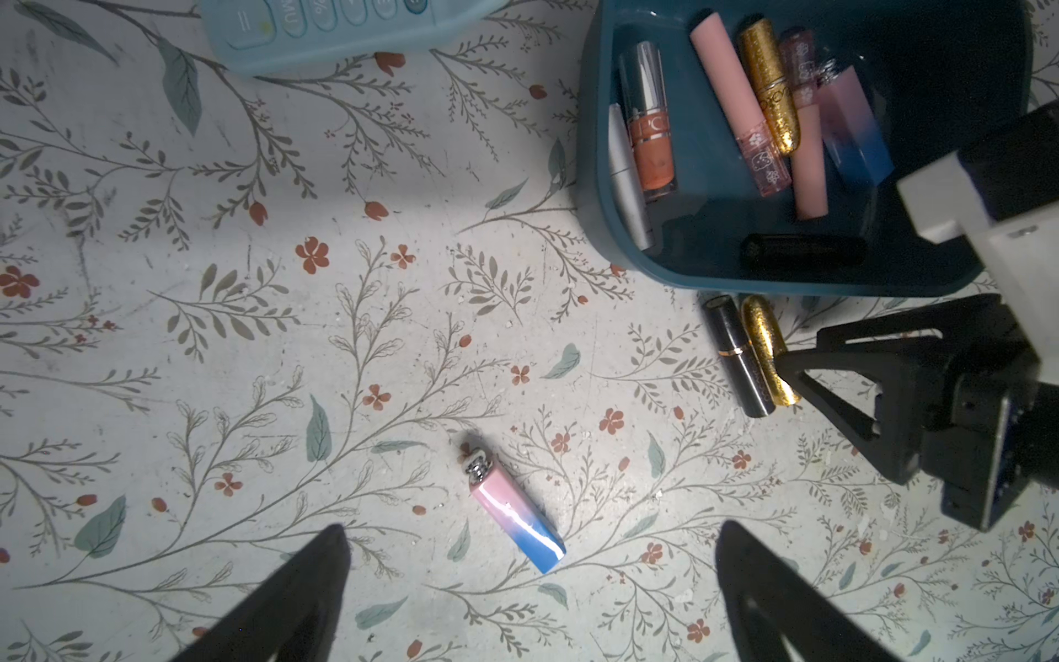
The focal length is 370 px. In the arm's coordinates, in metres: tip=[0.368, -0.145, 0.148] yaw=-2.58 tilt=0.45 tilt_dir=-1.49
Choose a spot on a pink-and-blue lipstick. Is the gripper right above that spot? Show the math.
Pink-and-blue lipstick: at (514, 516)
Spot straight below the gripper: (481, 404)
Error right in the picture ≈ 0.016 m
Error up in the picture ≈ -0.056 m
Picture right, in the arm's axes = (cos(yaw), sin(yaw)) = (cos(-2.58), sin(-2.58)) = (-0.846, -0.533)
Picture up, in the arm's axes = (-sin(yaw), cos(yaw)) = (0.533, -0.846)
Move = error right × picture right + error up × picture up = 0.016 × (-0.846, -0.533) + (-0.056) × (0.533, -0.846) = (-0.043, 0.039) m
New position = tip + move = (0.368, -0.145) + (-0.043, 0.039) = (0.325, -0.106) m
Length of the move = √((-0.043)² + 0.039²) = 0.058 m
Lined up (within 0.02 m)? 0.058 ≥ 0.02, so no
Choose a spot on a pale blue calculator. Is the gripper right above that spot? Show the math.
Pale blue calculator: at (344, 30)
Spot straight below the gripper: (481, 404)
Error right in the picture ≈ -0.064 m
Error up in the picture ≈ 0.176 m
Picture right, in the arm's axes = (cos(yaw), sin(yaw)) = (cos(-2.58), sin(-2.58)) = (-0.846, -0.533)
Picture up, in the arm's axes = (-sin(yaw), cos(yaw)) = (0.533, -0.846)
Move = error right × picture right + error up × picture up = -0.064 × (-0.846, -0.533) + 0.176 × (0.533, -0.846) = (0.148, -0.115) m
New position = tip + move = (0.368, -0.145) + (0.148, -0.115) = (0.516, -0.260) m
Length of the move = √(0.148² + (-0.115)²) = 0.187 m
Lined up (within 0.02 m)? 0.187 ≥ 0.02, so no
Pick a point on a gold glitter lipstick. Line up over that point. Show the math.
Gold glitter lipstick: at (766, 350)
Spot straight below the gripper: (481, 404)
Error right in the picture ≈ 0.176 m
Error up in the picture ≈ 0.029 m
Picture right, in the arm's axes = (cos(yaw), sin(yaw)) = (cos(-2.58), sin(-2.58)) = (-0.846, -0.533)
Picture up, in the arm's axes = (-sin(yaw), cos(yaw)) = (0.533, -0.846)
Move = error right × picture right + error up × picture up = 0.176 × (-0.846, -0.533) + 0.029 × (0.533, -0.846) = (-0.133, -0.118) m
New position = tip + move = (0.368, -0.145) + (-0.133, -0.118) = (0.235, -0.263) m
Length of the move = √((-0.133)² + (-0.118)²) = 0.178 m
Lined up before the move (within 0.02 m)? 0.178 ≥ 0.02, so no
